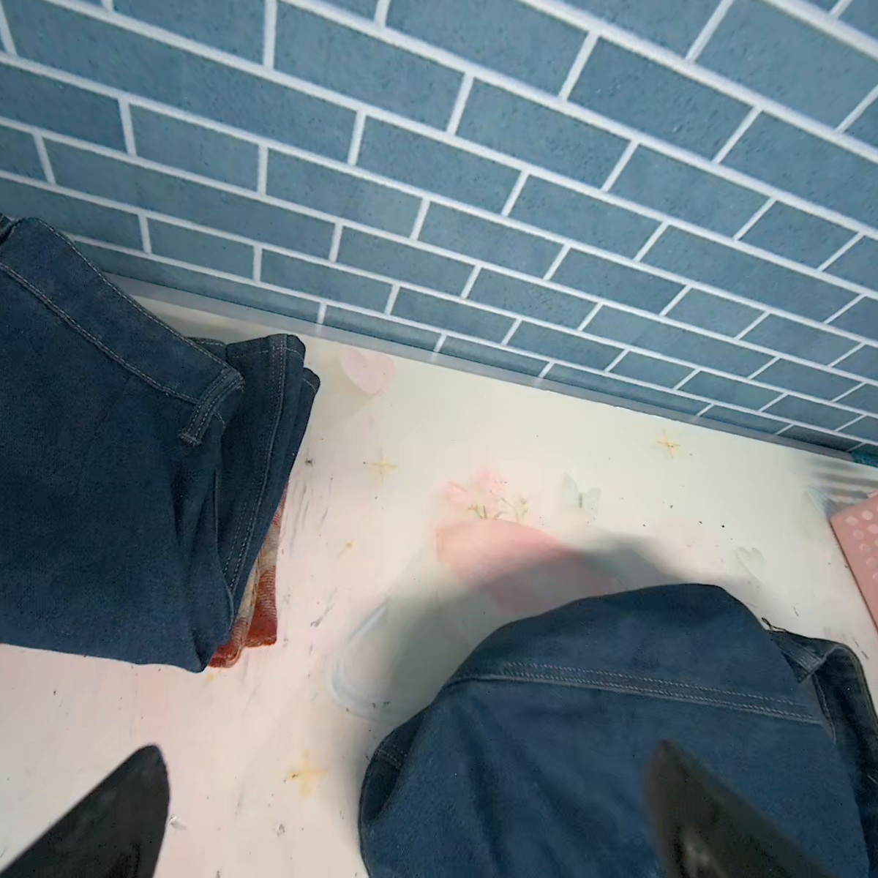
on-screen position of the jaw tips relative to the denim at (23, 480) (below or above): below
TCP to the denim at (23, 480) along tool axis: 166 millimetres
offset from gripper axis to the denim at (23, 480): 192 millimetres to the left, 26 millimetres down
